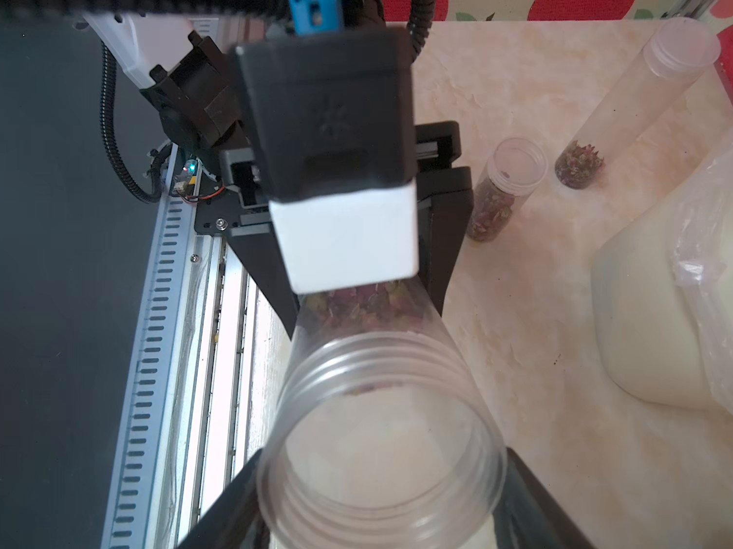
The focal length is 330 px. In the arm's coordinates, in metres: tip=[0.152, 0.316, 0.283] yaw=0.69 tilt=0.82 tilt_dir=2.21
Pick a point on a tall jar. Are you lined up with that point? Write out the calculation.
Tall jar: pixel (678, 53)
Where the gripper would land if lowered straight down: (382, 468)
Error right in the picture: about 0.263 m
Error up in the picture: about 0.292 m
Picture right, in the arm's axes = (cos(yaw), sin(yaw)) = (cos(0.69), sin(0.69)) = (0.771, 0.637)
Picture up, in the arm's axes = (-sin(yaw), cos(yaw)) = (-0.637, 0.771)
Move = error right * picture right + error up * picture up = 0.263 * (0.771, 0.637) + 0.292 * (-0.637, 0.771) = (0.017, 0.393) m
Target = tip + move = (0.152, 0.316) + (0.017, 0.393) = (0.169, 0.709) m
Length of the move = sqrt(0.017^2 + 0.393^2) = 0.393 m
Lined up (within 0.02 m)? 0.393 >= 0.02, so no
